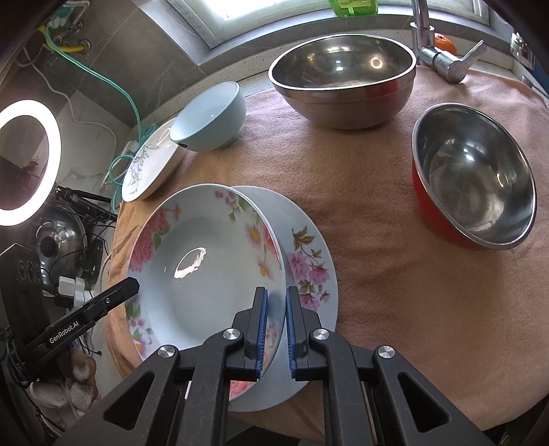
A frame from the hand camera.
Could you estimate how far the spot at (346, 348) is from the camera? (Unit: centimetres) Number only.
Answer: 6.8
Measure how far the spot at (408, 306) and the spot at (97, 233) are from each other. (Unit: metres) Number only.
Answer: 0.756
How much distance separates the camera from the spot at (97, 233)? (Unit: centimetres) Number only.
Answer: 49.4
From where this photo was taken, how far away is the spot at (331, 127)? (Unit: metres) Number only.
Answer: 0.196
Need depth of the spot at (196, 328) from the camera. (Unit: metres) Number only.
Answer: 0.162
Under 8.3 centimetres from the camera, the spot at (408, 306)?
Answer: Nope
